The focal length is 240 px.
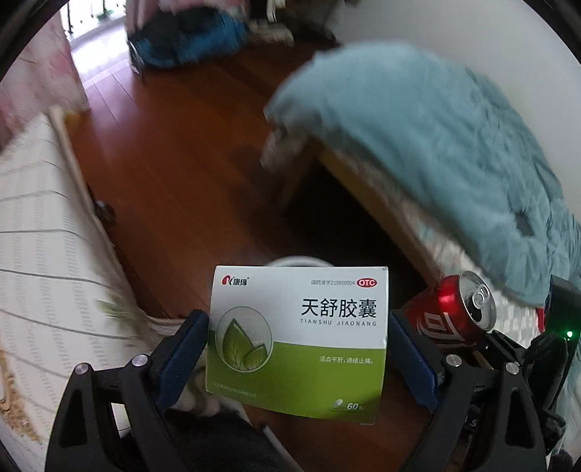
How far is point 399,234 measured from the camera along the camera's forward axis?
433 millimetres

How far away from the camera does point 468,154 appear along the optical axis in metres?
0.304

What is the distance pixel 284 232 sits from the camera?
29.45 inches

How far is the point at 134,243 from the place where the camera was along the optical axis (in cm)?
59.1

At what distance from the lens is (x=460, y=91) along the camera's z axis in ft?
1.223

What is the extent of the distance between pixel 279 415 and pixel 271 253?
499mm

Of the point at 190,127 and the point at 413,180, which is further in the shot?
the point at 190,127

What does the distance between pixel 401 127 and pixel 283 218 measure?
0.531 m

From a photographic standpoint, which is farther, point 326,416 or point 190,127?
point 190,127

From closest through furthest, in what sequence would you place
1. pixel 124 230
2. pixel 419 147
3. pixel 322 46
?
1. pixel 419 147
2. pixel 124 230
3. pixel 322 46

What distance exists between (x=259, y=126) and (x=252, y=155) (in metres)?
0.164

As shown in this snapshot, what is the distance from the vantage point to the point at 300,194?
2.221ft

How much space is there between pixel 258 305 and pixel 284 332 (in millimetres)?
17

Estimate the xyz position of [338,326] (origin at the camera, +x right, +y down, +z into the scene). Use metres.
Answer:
(0.019, 0.036, 0.088)

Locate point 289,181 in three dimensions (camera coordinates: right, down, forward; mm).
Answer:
(-2, -141, 599)

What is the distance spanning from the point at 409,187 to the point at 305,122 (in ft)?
0.594

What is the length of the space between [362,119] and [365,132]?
0.019 m

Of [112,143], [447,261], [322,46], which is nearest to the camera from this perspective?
[447,261]

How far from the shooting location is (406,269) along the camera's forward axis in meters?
0.824

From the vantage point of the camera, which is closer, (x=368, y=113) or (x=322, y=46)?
(x=368, y=113)

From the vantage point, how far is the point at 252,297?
4.12 inches

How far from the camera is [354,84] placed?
11.06 inches

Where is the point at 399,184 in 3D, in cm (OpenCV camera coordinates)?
(15.1, -7.3, 29.8)
